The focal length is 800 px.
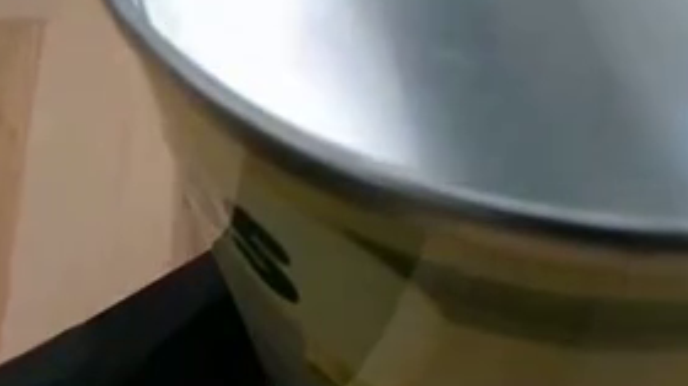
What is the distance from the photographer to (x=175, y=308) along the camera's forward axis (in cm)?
8.2

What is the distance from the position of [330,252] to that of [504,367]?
1.6 cm

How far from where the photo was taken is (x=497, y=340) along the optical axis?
0.189 ft

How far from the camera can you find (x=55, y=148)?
0.26 metres

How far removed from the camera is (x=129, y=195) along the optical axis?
0.25 metres

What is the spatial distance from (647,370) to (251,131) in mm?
33

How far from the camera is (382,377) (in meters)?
0.07

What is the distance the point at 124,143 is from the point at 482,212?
23.2 centimetres

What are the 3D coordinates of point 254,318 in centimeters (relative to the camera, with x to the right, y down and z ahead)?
(-0.8, 1.2, 8.1)

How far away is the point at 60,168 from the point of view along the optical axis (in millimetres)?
258

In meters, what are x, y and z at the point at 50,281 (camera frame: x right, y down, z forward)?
(-0.080, 0.024, 0.236)

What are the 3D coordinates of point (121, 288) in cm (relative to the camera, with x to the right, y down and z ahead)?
(-6.1, 2.6, 23.5)

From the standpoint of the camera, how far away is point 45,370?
0.233ft

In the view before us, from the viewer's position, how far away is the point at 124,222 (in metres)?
0.25

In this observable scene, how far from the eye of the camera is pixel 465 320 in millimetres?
57
